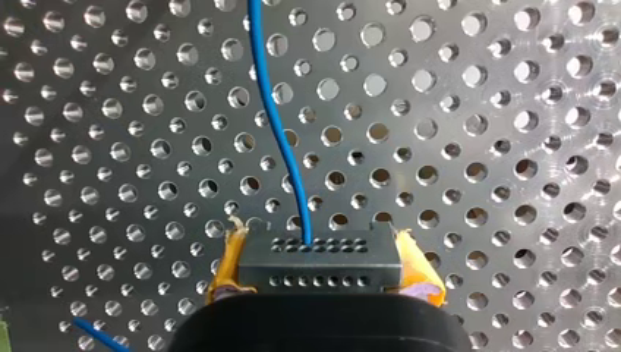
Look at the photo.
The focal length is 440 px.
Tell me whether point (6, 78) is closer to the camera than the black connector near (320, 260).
No.

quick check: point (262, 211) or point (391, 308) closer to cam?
Measured from the camera, the closer of point (262, 211) and point (391, 308) is point (391, 308).

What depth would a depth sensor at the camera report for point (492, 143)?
In camera coordinates, point (492, 143) has a depth of 18.7 cm.

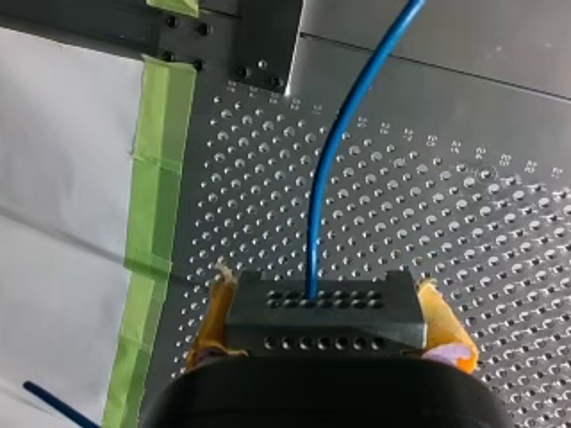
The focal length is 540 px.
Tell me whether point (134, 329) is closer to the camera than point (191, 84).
No.

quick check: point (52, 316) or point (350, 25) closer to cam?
Measured from the camera, the closer of point (52, 316) and point (350, 25) is point (350, 25).

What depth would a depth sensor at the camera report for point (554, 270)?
In camera coordinates, point (554, 270) has a depth of 43.7 cm.

